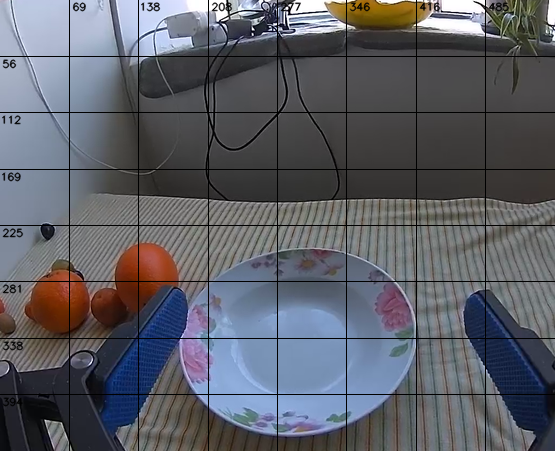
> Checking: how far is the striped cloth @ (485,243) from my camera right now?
The range from the camera to the striped cloth @ (485,243) is 31.0 centimeters.
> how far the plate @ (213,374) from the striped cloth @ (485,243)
The actual distance between the plate @ (213,374) and the striped cloth @ (485,243) is close to 29.5 centimeters.
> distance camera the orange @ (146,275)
The orange @ (146,275) sits 29.0 centimeters from the camera.
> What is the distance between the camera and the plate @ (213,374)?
The photo places the plate @ (213,374) at a depth of 23.0 centimeters.
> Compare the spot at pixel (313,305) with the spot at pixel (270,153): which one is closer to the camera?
In the comparison between the spot at pixel (313,305) and the spot at pixel (270,153), the closer to the camera is the spot at pixel (313,305).
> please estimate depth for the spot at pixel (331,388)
The camera's distance to the spot at pixel (331,388) comes out to 22.4 centimeters.
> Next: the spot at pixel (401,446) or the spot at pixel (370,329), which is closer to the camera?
Of the two, the spot at pixel (401,446) and the spot at pixel (370,329), the one nearest the camera is the spot at pixel (401,446).
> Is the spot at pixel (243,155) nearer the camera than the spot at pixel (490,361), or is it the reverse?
When the spot at pixel (243,155) and the spot at pixel (490,361) are compared by distance to the camera, the closer is the spot at pixel (490,361).
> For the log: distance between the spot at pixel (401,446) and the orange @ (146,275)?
A string stretched from the spot at pixel (401,446) to the orange @ (146,275) would measure 24.9 centimeters.
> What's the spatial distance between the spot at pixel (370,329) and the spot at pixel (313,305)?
The distance from the spot at pixel (370,329) to the spot at pixel (313,305) is 6.0 centimeters.
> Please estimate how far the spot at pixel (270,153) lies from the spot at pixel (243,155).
distance from the spot at pixel (270,153) to the spot at pixel (243,155) is roughly 5.5 centimeters
